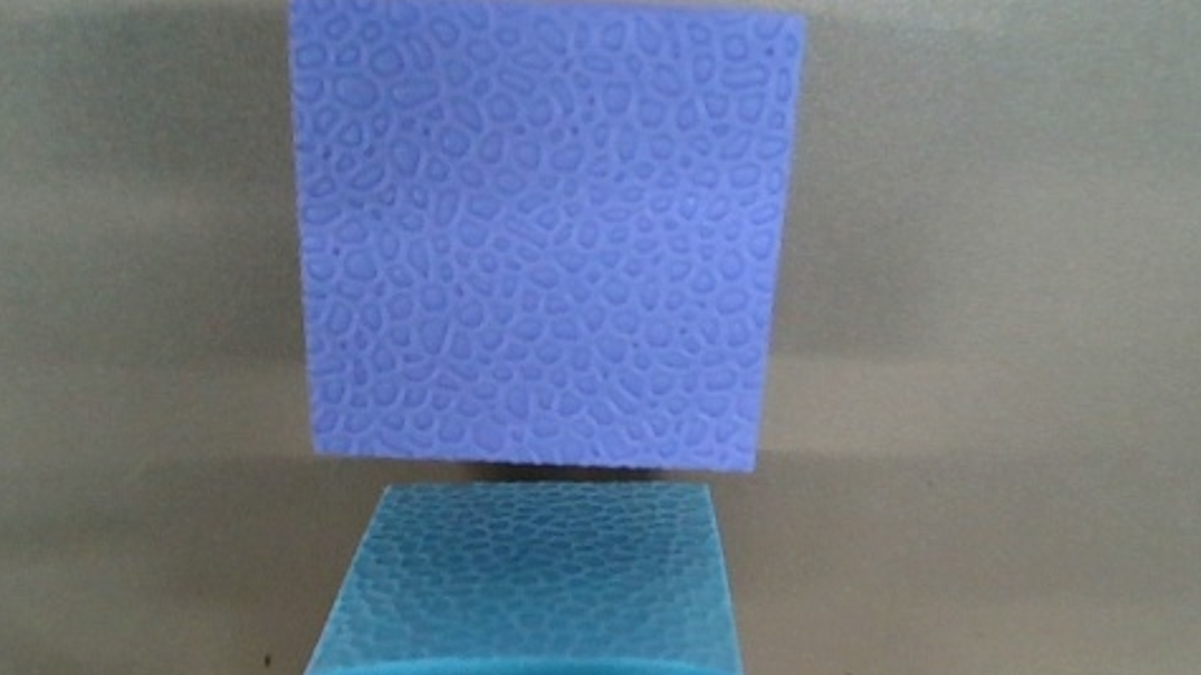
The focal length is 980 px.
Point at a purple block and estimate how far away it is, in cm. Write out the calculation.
Pixel: (534, 259)
Endpoints: (300, 221), (780, 241)
Apparent span = √((780 - 300)² + (241 - 221)²) = 480 px
True span ≈ 5.8 cm
Depth = focal length × true span / apparent span = 980 × 5.8 / 480 = 11.8 cm
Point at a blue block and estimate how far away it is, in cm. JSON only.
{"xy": [522, 623], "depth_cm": 14.0}
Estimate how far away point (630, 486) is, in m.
0.177
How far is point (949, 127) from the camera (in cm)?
17.3
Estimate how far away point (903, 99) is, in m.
0.171
